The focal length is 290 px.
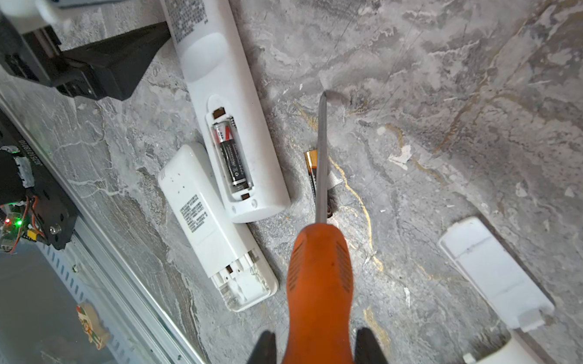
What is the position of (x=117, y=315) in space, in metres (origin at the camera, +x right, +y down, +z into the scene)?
(-0.199, 0.145, 0.350)

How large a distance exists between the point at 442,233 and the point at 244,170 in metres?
0.129

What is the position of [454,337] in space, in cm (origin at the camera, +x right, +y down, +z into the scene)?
(9.9, 8.8, 16.9)

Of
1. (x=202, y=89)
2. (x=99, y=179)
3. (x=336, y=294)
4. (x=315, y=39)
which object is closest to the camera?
(x=336, y=294)

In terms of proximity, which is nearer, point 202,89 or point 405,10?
point 405,10

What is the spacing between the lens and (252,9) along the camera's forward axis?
0.642ft

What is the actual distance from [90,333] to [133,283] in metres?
0.112

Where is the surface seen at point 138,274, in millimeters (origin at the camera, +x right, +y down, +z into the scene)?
(-160, 92, 320)

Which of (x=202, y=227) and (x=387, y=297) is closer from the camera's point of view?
(x=387, y=297)

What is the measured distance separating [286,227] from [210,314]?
4.90 inches

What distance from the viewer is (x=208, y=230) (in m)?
0.230

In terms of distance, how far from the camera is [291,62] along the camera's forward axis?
7.43 inches

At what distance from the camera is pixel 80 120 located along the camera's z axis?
1.042ft

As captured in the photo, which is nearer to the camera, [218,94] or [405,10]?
[405,10]

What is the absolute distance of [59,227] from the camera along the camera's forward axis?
364mm

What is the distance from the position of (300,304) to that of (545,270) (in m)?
0.141

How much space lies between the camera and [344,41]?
169mm

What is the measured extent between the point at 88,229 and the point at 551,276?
0.423m

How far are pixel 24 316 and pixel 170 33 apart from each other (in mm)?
534

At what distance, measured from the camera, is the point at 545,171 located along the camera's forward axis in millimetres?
133

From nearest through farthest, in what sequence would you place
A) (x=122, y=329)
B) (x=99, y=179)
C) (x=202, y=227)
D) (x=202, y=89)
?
(x=202, y=89)
(x=202, y=227)
(x=99, y=179)
(x=122, y=329)

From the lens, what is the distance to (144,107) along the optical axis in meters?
0.265

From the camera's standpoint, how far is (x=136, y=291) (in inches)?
12.96
